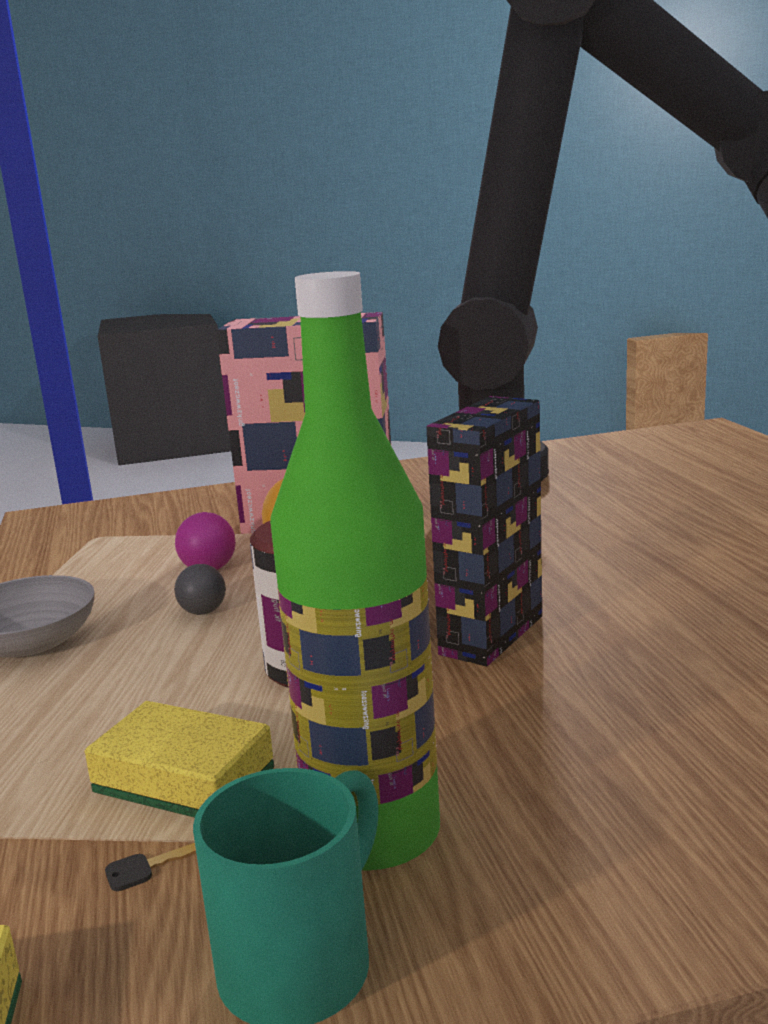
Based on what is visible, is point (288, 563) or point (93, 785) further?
point (93, 785)

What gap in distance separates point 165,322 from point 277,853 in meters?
3.69

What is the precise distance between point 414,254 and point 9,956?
3463mm

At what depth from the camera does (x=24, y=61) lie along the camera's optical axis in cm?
405.7

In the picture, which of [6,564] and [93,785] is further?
[6,564]

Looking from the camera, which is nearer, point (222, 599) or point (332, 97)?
point (222, 599)

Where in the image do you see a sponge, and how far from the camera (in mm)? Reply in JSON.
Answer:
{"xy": [175, 756], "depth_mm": 573}

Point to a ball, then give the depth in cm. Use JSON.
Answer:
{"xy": [200, 589], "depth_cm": 80.9}

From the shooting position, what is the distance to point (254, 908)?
40.4 centimetres

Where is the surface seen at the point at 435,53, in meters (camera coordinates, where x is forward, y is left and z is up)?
(3.426, -0.179, 1.593)

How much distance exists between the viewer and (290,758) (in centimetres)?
61.9

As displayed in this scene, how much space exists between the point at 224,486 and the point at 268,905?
813mm

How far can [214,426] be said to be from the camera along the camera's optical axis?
3941 millimetres

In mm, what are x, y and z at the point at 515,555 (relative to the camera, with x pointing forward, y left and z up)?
(731, -97, -32)

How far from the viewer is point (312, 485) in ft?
1.51

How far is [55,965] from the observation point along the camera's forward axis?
468 millimetres

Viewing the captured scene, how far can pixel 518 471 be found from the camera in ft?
2.35

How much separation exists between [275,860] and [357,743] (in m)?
0.07

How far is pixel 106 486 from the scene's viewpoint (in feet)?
11.94
